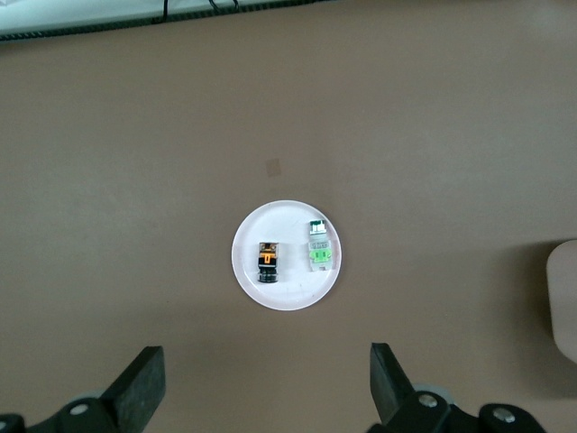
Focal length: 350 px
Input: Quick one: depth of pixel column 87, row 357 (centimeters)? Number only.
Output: 62.3
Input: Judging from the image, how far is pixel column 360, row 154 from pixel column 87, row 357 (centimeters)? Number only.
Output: 60.4
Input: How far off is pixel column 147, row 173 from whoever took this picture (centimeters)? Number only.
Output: 62.2
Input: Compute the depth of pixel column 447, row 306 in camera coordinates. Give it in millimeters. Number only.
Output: 582
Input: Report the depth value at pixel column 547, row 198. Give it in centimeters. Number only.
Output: 57.4
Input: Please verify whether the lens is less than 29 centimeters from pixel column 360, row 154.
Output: No
